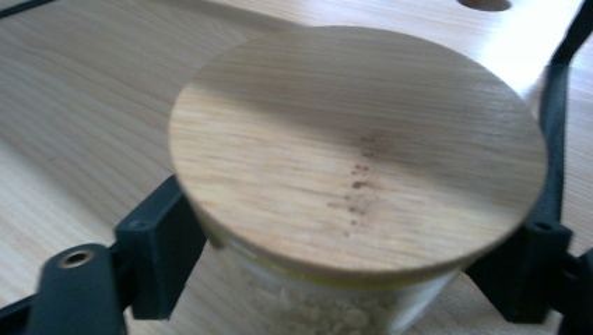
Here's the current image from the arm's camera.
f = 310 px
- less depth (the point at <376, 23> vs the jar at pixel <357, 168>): the jar at pixel <357, 168>
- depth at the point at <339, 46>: 6.5 cm
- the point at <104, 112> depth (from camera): 19.1 cm
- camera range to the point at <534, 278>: 6.2 cm
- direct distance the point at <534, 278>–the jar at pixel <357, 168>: 5.0 cm
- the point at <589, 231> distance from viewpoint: 13.2 cm
